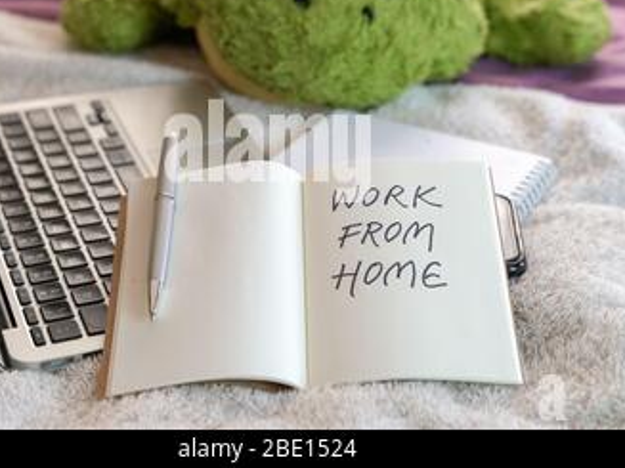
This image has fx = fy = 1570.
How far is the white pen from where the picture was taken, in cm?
108.4
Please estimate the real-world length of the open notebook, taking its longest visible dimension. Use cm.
26.5
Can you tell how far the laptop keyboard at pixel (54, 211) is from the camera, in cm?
119.2
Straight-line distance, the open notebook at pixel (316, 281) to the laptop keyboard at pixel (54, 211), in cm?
23.7
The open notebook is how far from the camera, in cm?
106.6
